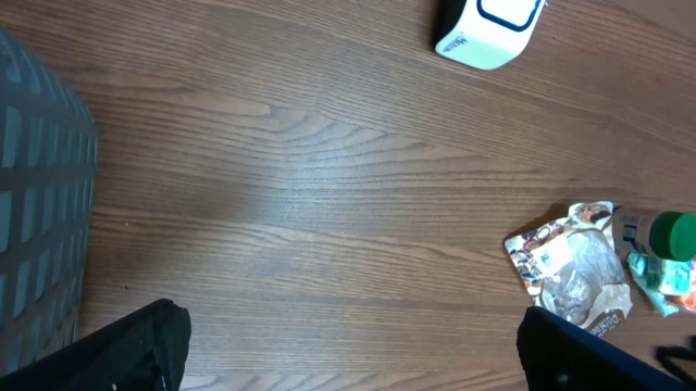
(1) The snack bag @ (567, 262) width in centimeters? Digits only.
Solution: 12.1
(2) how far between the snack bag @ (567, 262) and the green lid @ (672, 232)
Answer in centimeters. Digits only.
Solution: 13.8
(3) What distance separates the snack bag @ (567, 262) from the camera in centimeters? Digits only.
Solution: 46.2
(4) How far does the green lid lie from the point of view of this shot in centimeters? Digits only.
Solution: 45.3
